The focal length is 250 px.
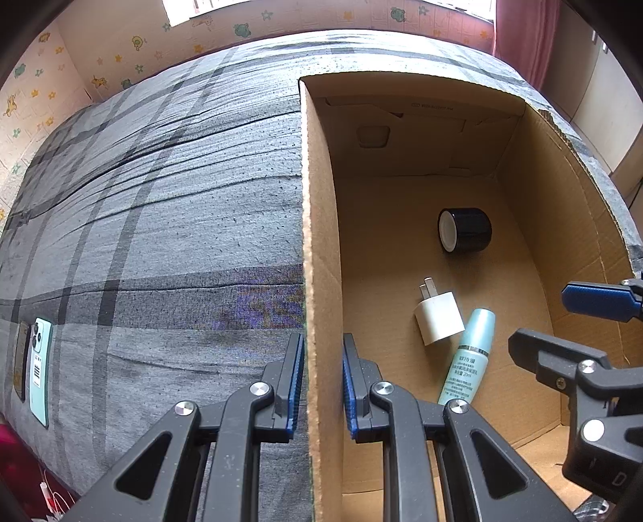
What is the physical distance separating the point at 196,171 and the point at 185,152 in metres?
0.067

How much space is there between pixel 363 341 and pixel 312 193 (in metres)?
0.117

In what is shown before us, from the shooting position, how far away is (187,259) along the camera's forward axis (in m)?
0.217

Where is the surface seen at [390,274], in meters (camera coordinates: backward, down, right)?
(-0.191, -0.003, 0.058)

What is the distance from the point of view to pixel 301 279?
0.648 ft

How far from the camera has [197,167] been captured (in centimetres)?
27.6

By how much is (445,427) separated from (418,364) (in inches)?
4.18

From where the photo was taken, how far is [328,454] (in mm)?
65

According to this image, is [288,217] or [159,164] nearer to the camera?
[288,217]

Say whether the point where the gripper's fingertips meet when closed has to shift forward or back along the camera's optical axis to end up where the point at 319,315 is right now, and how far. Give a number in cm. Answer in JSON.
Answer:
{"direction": "back", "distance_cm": 5.2}

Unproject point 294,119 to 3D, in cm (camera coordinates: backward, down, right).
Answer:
(-29.2, -21.9, -3.1)

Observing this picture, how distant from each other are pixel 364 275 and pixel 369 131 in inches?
5.05

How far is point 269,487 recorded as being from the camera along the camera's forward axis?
0.425ft

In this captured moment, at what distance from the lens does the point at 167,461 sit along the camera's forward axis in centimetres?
4.3

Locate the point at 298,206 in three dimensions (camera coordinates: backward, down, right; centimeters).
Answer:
(-22.8, -6.7, -1.7)

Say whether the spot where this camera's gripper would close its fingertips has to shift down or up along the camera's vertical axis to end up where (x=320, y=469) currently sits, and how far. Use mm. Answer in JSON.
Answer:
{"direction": "down", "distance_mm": 20}

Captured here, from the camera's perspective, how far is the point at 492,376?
14.9 cm

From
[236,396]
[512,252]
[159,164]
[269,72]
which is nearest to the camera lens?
[236,396]

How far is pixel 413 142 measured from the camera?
7.76 inches

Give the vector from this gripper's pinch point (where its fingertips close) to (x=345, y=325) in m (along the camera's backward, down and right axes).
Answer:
(-0.049, 0.000, 0.021)

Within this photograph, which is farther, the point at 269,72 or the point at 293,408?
the point at 269,72

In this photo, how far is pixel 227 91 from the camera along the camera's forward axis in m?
0.369

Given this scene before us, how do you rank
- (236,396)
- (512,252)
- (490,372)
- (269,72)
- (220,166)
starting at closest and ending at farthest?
(236,396)
(490,372)
(512,252)
(220,166)
(269,72)

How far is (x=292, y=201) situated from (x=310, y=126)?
0.114m

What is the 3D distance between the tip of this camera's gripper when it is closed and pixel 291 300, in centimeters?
6.6

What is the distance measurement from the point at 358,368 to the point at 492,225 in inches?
8.33
